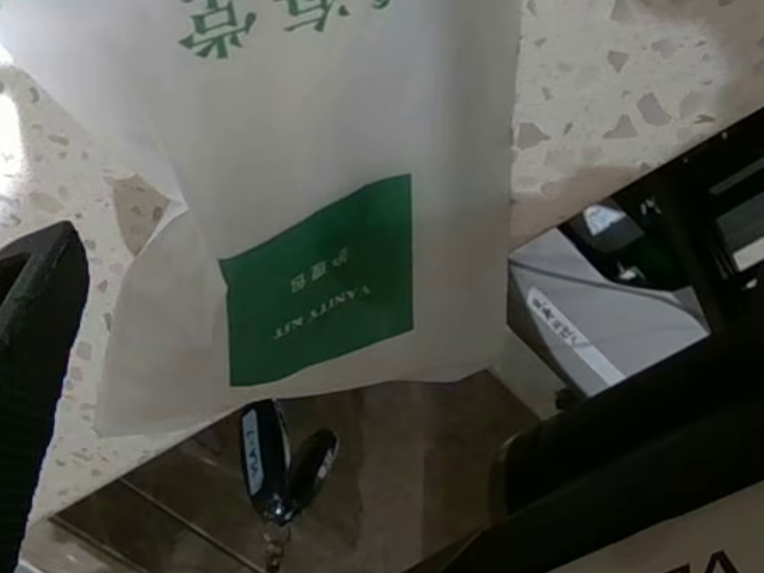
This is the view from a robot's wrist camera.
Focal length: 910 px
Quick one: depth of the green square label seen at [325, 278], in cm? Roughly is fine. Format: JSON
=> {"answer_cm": 13}
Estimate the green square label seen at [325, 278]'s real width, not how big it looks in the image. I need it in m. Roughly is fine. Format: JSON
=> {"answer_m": 0.03}
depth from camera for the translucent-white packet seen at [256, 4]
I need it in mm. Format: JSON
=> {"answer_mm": 100}
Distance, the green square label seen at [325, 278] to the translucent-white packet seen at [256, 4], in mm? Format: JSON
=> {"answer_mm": 40}
